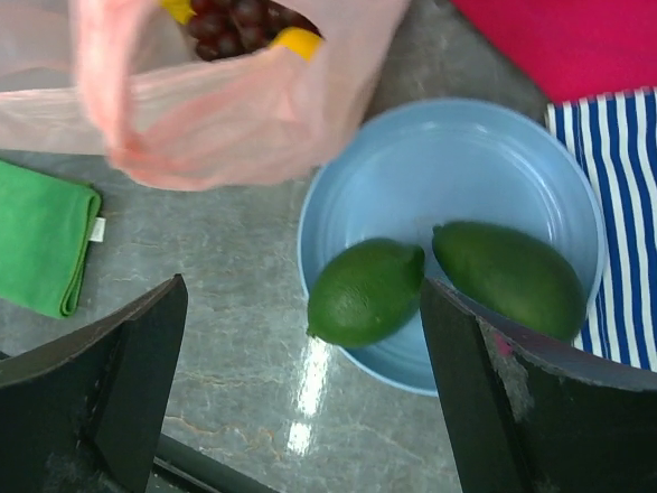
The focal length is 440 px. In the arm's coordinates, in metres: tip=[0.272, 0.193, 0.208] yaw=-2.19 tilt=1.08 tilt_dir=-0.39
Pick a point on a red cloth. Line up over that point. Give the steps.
Red cloth: pixel (582, 24)
Spot straight below the gripper: (385, 293)
Offset right in the image ~ 0.129 m
Offset up in the image ~ 0.173 m
Image right, in the arm's axes = (cos(yaw), sin(yaw)) = (cos(-2.19), sin(-2.19)) = (-0.580, -0.814)
Image up, in the arm's axes = (-sin(yaw), cos(yaw)) = (0.814, -0.580)
Move = offset right * image right + offset up * image up = 0.129 * (-0.580, -0.814) + 0.173 * (0.814, -0.580) = (0.066, -0.205) m
Target = tip + move = (0.272, 0.193) + (0.066, -0.205) = (0.338, -0.012) m
Distance to move = sqrt(0.066**2 + (-0.205)**2) = 0.215 m
Lined up before moving (within 0.02 m)? 0.215 >= 0.02, so no
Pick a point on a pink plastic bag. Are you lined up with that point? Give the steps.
Pink plastic bag: pixel (261, 117)
Spot straight below the gripper: (385, 293)
Offset right in the image ~ -0.050 m
Offset up in the image ~ 0.096 m
Image right, in the arm's axes = (cos(yaw), sin(yaw)) = (cos(-2.19), sin(-2.19)) = (-0.580, -0.814)
Image up, in the arm's axes = (-sin(yaw), cos(yaw)) = (0.814, -0.580)
Move = offset right * image right + offset up * image up = -0.050 * (-0.580, -0.814) + 0.096 * (0.814, -0.580) = (0.107, -0.015) m
Target = tip + move = (0.272, 0.193) + (0.107, -0.015) = (0.379, 0.178) m
Distance to move = sqrt(0.107**2 + (-0.015)**2) = 0.108 m
Lined up (within 0.02 m)? 0.108 >= 0.02, so no
